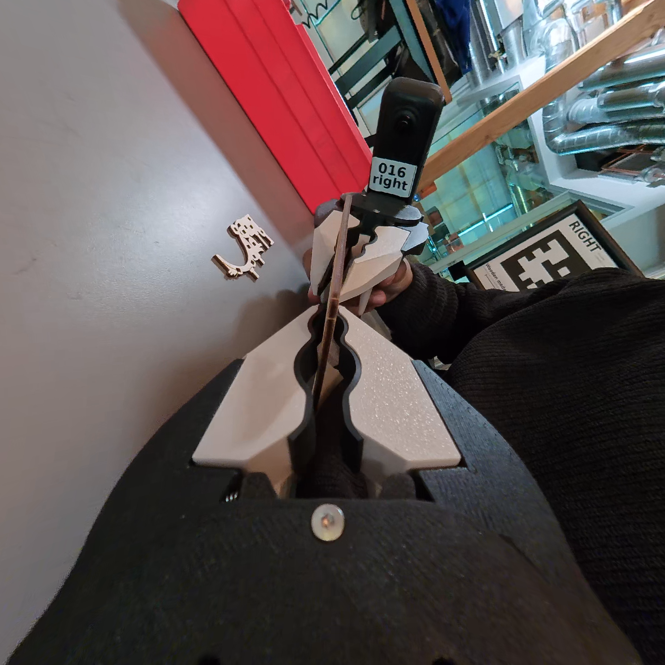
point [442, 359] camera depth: 0.449m
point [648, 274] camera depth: 2.497m
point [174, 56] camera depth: 0.265m
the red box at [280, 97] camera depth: 0.336m
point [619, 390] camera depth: 0.228m
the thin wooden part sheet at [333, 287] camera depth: 0.109m
